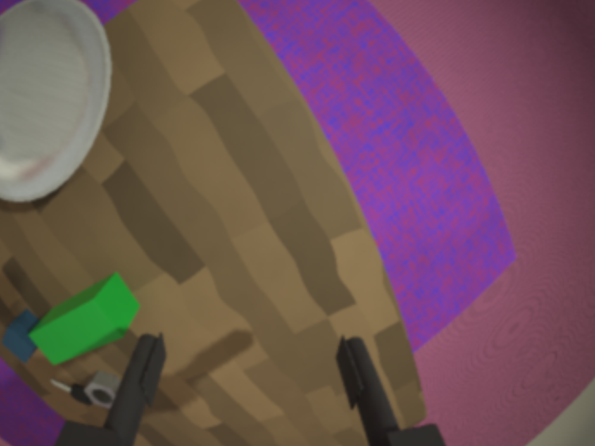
the nut near [106, 383] vs the bowl near [33, 97] nearer: the bowl
the block near [87, 321] vs the key near [75, 391] nearer: the block
pixel [130, 66] vs pixel [466, 346] nearer: pixel [130, 66]
front-most of pixel [402, 247], pixel [268, 93]: pixel [268, 93]
